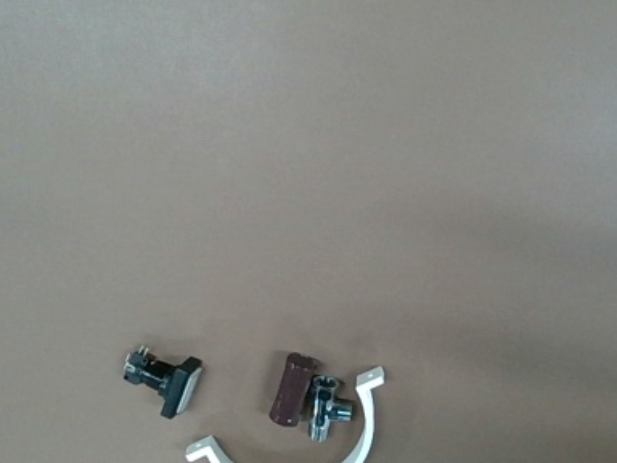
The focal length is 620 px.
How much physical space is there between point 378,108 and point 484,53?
97mm

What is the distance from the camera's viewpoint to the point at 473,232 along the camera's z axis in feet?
1.774

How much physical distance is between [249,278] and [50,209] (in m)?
0.182

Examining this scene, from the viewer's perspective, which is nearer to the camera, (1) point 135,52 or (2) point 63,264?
(1) point 135,52

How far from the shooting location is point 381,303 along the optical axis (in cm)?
55.6

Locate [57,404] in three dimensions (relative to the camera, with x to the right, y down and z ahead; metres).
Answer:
(-0.236, 0.163, 0.587)

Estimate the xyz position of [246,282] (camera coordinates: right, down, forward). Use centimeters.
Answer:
(-5.5, 4.6, 55.8)

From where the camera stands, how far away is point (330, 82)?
0.523 m

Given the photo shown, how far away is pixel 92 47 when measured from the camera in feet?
1.727

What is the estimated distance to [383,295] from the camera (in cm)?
55.5

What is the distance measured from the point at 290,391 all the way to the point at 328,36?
0.999 ft

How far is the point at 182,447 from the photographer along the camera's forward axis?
59.1 cm

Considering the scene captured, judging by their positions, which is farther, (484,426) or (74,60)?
(484,426)

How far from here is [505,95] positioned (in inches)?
20.40

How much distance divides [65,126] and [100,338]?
18.9 centimetres

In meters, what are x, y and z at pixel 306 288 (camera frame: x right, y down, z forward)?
(-0.002, 0.051, 0.556)

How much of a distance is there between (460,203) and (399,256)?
70mm

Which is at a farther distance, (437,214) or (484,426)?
(484,426)

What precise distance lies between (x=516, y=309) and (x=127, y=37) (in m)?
0.406

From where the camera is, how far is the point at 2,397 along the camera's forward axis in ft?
1.931

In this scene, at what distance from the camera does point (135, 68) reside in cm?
52.8
